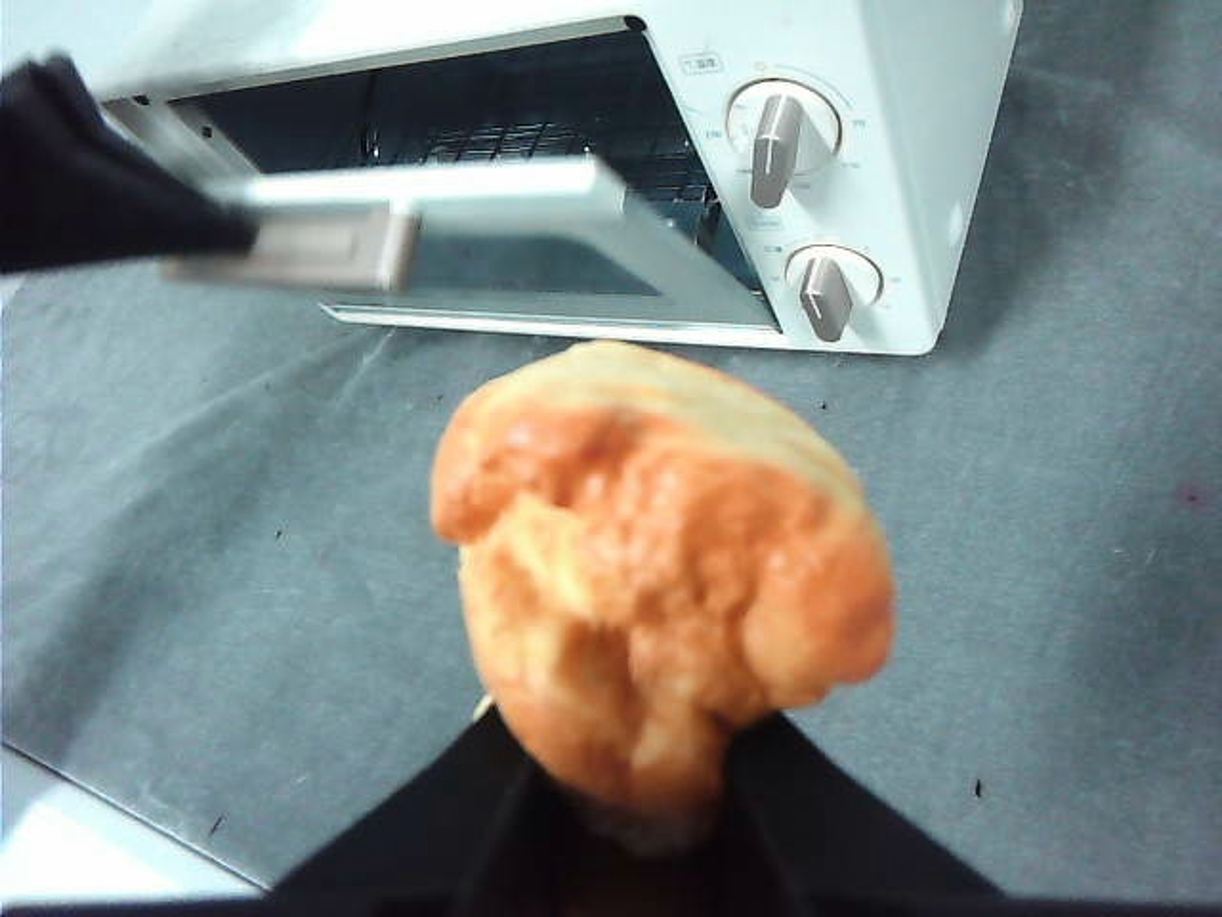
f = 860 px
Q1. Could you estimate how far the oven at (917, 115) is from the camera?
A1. Looks like 27.7 centimetres.

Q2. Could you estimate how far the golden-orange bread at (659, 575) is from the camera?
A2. Looks like 7.9 centimetres.

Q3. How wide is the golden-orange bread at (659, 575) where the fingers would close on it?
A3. My estimate is 4.6 centimetres.

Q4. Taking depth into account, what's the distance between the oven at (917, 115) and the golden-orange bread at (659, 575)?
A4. Around 24.9 centimetres, point to point.

